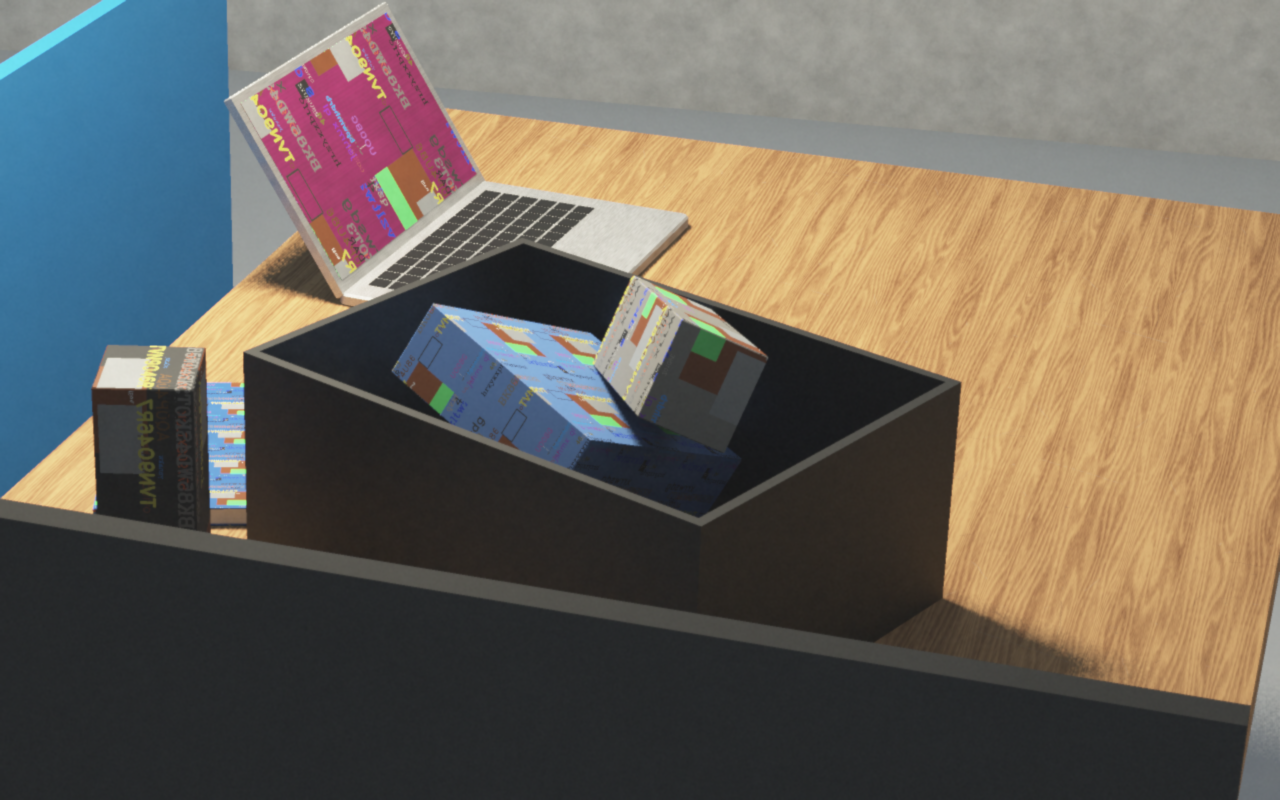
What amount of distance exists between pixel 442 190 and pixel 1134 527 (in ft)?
2.712

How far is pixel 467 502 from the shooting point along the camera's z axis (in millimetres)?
1957

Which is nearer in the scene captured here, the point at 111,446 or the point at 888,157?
the point at 111,446

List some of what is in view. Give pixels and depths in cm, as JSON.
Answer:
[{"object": "laptop", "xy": [407, 172], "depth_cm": 272.8}]

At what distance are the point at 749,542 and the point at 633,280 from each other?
31.9 cm

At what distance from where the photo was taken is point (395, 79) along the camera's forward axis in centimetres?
276.9

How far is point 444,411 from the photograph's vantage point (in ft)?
6.698

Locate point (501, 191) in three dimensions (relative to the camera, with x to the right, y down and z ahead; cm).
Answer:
(-13.2, -19.9, 281.4)

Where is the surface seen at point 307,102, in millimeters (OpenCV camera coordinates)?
(-296, -265, 2630)

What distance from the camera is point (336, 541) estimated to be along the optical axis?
6.734 feet

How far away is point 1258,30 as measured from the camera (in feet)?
17.549

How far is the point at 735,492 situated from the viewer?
7.226 ft

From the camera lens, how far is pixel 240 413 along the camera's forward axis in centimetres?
232.8

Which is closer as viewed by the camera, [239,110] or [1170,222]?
[239,110]

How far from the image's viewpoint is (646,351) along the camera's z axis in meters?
2.012

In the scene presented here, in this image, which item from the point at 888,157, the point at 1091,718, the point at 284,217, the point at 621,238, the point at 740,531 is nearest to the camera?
the point at 1091,718

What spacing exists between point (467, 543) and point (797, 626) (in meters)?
0.227

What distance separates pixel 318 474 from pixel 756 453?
0.337 metres
